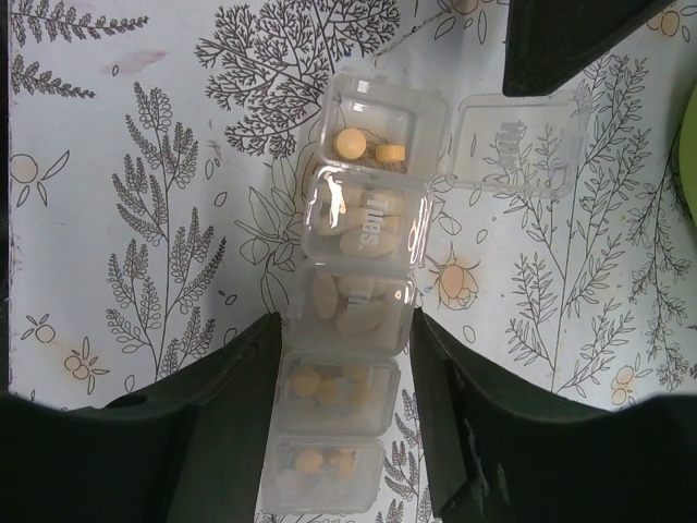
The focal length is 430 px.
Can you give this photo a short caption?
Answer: Pill organizer on a botanical-print surface
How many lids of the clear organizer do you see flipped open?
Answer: One lid is flipped open.
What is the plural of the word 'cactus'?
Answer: Cacti or cactuses
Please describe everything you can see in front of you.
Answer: A clear plastic pill organizer with tablets in its compartments lies on a white surface printed with plants and small fruits. The compartment at the far end is open, and my black gripper fingers are on either side of the organizer. Part of another dark object shows at the top, and something green is at the right edge.
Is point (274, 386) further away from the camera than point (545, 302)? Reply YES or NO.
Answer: NO
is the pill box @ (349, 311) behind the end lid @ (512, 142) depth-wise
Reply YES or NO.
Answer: NO
